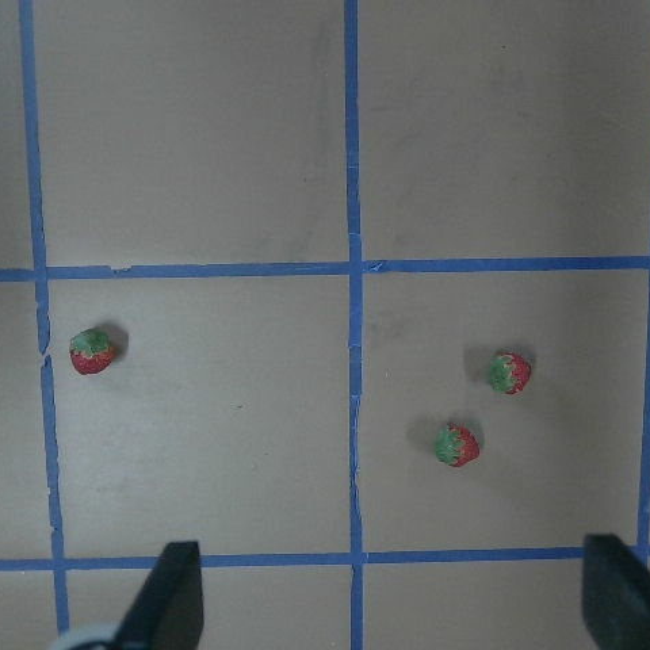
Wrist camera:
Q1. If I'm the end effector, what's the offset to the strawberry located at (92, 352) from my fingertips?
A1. Left: 0.199 metres, then up: 0.007 metres, then forward: 0.307 metres.

